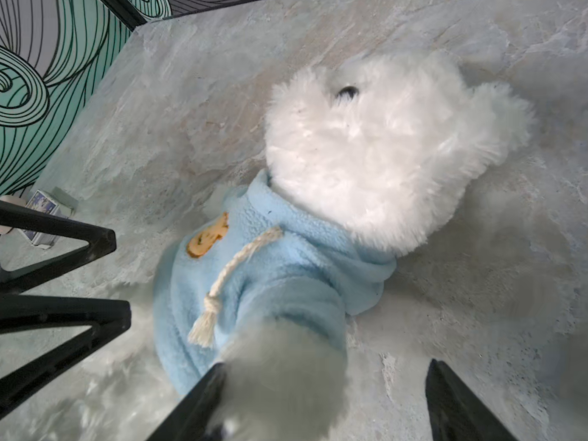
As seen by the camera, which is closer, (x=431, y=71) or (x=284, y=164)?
(x=431, y=71)

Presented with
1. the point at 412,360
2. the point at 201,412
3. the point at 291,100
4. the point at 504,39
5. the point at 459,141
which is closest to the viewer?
the point at 201,412

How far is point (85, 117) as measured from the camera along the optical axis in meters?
0.572

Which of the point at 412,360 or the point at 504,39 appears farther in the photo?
the point at 504,39

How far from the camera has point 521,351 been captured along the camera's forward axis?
150 millimetres

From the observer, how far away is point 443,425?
0.252 feet

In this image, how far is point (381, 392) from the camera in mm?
179

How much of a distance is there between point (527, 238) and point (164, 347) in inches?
8.60

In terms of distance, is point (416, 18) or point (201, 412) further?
point (416, 18)

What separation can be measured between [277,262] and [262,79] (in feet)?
0.954

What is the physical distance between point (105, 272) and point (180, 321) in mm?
265

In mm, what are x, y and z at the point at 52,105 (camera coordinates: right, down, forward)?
(-452, -207, 600)

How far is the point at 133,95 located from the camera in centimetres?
51.3

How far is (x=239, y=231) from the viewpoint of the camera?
158 mm

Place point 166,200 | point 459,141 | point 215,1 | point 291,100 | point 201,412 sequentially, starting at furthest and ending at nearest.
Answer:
point 215,1
point 166,200
point 291,100
point 459,141
point 201,412

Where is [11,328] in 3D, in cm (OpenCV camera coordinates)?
(-10.6, 3.8, 12.4)

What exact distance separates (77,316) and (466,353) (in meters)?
0.202

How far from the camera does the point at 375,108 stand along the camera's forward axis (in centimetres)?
12.8

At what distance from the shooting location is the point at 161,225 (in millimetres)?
346

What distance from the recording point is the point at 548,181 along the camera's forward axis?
171 mm

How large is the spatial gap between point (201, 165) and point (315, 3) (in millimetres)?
247

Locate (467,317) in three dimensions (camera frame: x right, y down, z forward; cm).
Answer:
(10.9, 5.7, 16.9)

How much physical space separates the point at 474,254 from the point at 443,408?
13.2 cm
